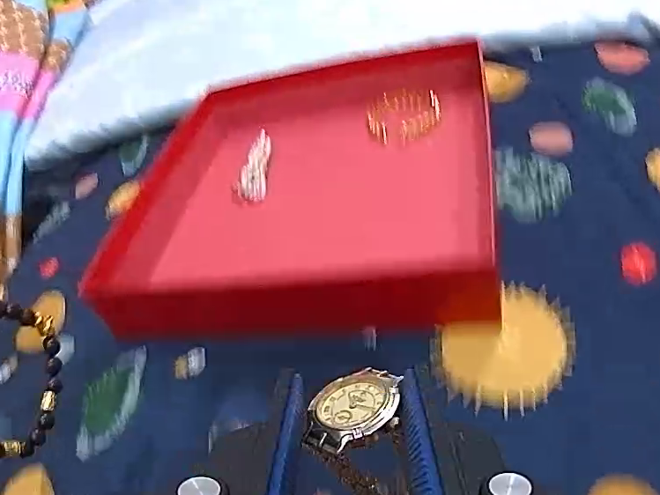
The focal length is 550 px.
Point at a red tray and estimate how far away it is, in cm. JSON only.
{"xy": [367, 234], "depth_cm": 33.8}
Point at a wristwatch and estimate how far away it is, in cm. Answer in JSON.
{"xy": [352, 405], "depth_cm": 12.1}
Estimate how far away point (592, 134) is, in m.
0.346
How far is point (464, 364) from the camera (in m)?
0.254
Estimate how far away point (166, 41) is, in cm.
62.6
